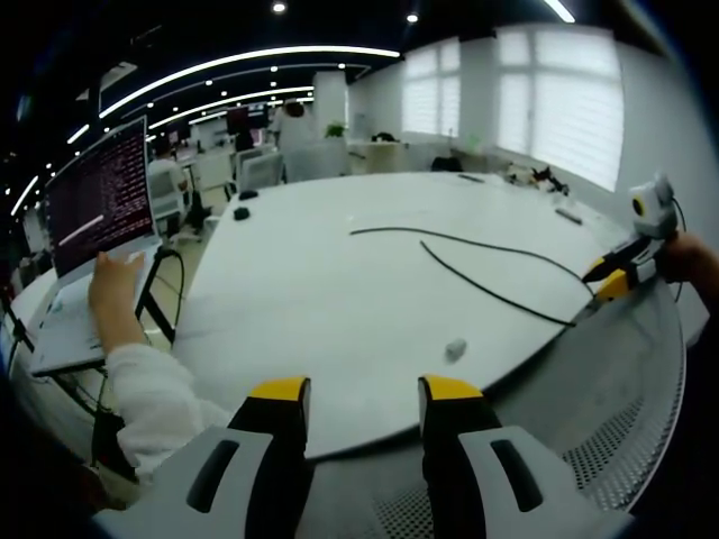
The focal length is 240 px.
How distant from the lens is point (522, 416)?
0.214 m

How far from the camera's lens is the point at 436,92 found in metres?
2.723

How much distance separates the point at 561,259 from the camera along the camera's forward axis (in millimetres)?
517

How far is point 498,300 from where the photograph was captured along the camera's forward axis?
1.308ft

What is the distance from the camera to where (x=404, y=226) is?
664mm

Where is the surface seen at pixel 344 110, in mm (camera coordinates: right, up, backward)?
(-411, 3524, -4358)

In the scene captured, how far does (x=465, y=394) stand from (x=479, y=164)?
117.84 inches

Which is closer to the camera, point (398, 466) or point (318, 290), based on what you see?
point (398, 466)

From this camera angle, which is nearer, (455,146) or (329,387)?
(329,387)

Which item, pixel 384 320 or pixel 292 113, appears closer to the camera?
pixel 384 320

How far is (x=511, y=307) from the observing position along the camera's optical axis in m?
0.381

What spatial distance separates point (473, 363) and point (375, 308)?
0.182 m

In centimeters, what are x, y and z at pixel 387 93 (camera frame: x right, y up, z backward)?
(47.1, 349.3, -372.1)

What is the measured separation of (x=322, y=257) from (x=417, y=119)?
12.563ft

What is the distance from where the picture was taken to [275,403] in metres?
0.078

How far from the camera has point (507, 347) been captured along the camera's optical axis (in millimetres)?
308

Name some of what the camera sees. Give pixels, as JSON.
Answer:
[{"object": "small pale cable gland", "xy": [455, 349]}]

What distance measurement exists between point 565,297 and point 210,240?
0.968 m
